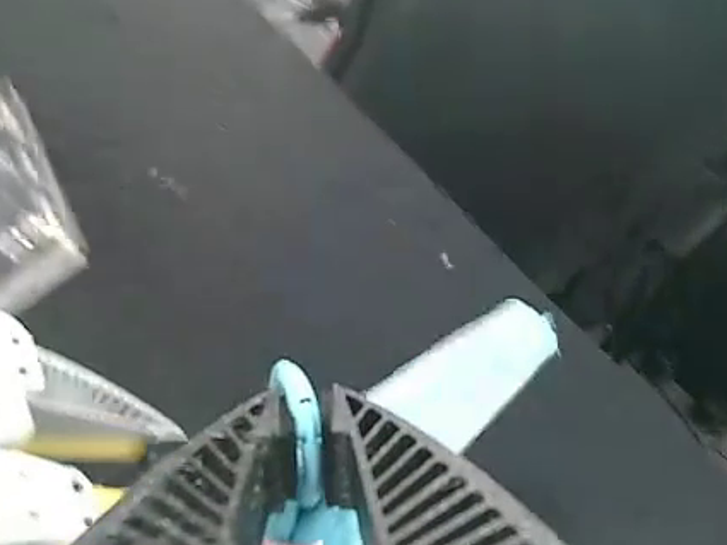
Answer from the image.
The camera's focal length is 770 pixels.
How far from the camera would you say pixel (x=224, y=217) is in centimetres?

Roughly 45.8 centimeters

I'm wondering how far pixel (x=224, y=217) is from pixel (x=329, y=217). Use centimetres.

Roughly 7.2 centimeters

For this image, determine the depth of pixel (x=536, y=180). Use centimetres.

Roughly 73.6 centimeters

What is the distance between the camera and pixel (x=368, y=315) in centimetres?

Roughly 45.0 centimeters

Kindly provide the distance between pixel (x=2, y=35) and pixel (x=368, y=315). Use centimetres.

Roughly 29.3 centimeters

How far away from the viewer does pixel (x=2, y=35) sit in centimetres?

Roughly 49.4 centimeters

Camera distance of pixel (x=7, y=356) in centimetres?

Roughly 21.3 centimeters

